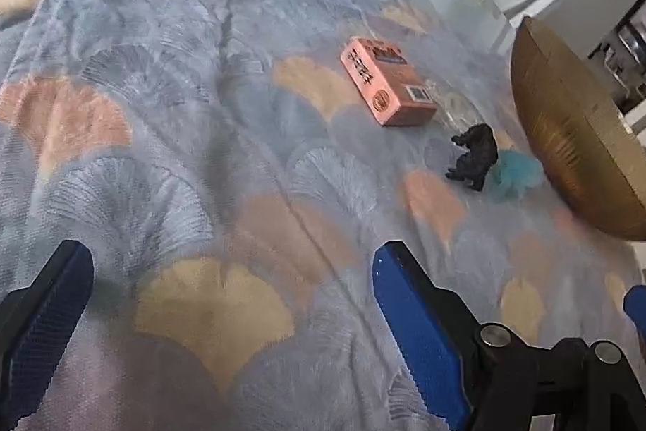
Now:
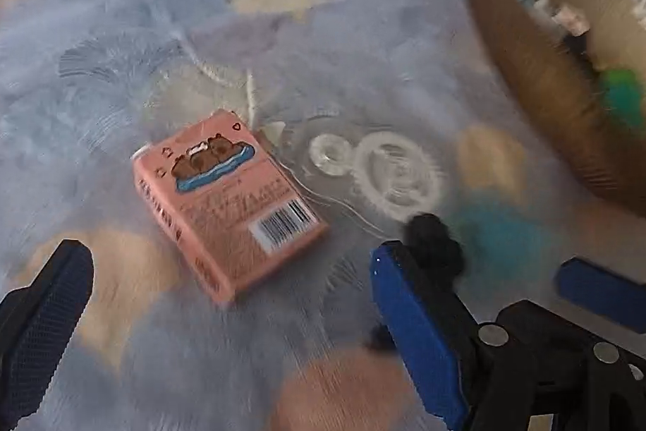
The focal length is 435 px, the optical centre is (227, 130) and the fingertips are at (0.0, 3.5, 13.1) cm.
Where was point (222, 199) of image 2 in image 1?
[394, 71]
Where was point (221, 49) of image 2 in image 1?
[378, 27]
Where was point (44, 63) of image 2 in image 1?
out of view
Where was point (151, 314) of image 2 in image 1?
[346, 109]
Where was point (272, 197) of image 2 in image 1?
[415, 83]
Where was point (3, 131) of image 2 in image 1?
[268, 0]
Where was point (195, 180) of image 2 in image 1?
[382, 59]
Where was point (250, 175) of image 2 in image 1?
[405, 70]
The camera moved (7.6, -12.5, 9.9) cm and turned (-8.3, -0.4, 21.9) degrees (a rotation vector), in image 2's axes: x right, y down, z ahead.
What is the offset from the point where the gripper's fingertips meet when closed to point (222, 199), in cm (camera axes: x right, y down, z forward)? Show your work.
In image 1: (394, 71)
Lens distortion: small
Without the rotation = (394, 71) rotated by (8.3, 0.4, -21.9) degrees = (357, -56)
Shift in y = -56 - 199 = -255 px
Pixels from centre = -56 - 130 = -186 px
Depth = (focal length * move down - pixels from centre * move ahead) / shift = (435 * (-12.5) - (-186) * 9.9) / (-255) = (-5437.5 - (-1841.4)) / (-255) = -3596.1 / (-255) = 14.1 cm
Right of the camera = (x - centre x) * depth / focal length = (222 - 227) * 14.1 / 435 = -0.2 cm
Down from the camera = (y - centre y) * depth / focal length = (199 - 130) * 14.1 / 435 = 2.2 cm
Offset = (right, down, depth) - fingertips = (-0.2, 2.2, 14.1) - (0.0, 3.5, 13.1) = (-0.2, -1.3, 1.0) cm
Between the fingers? maybe
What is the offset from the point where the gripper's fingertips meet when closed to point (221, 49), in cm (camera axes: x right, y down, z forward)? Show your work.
In image 1: (378, 27)
Lens distortion: too large to triangulate
Depth ≈ 20.1 cm
Right of the camera = (x - centre x) * depth / focal length = (221 - 227) * 20.1 / 435 = -0.3 cm
Down from the camera = (y - centre y) * depth / focal length = (49 - 130) * 20.1 / 435 = -3.7 cm
Offset = (right, down, depth) - fingertips = (-0.3, -3.7, 20.1) - (0.0, 3.5, 13.1) = (-0.3, -7.2, 7.0) cm
Between the fingers? no
